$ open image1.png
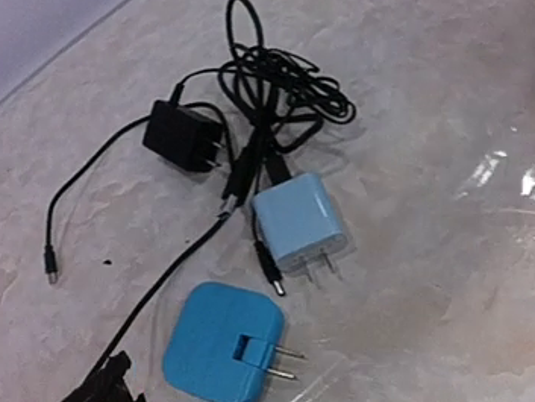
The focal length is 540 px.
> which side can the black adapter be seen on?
left
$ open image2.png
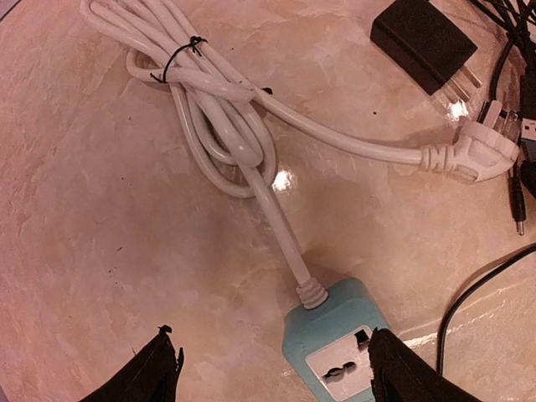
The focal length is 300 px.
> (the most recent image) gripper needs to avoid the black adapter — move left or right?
left
